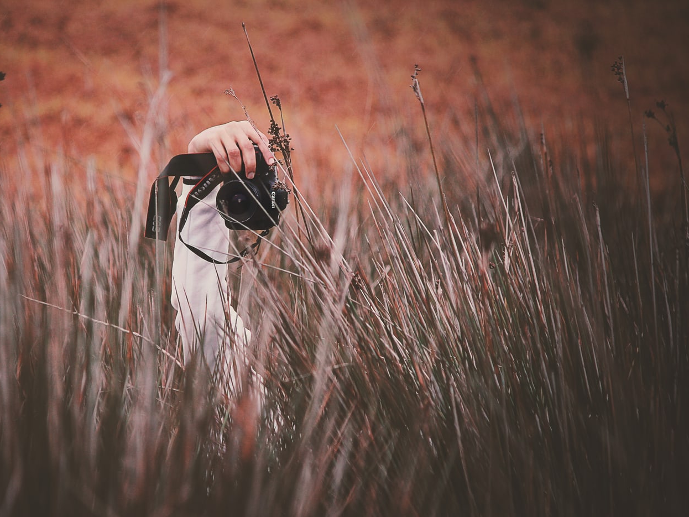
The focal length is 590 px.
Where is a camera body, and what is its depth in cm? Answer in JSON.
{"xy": [252, 198], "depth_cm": 84.7}
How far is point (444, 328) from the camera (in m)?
0.777
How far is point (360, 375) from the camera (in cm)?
72.7
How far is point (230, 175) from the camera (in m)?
0.855
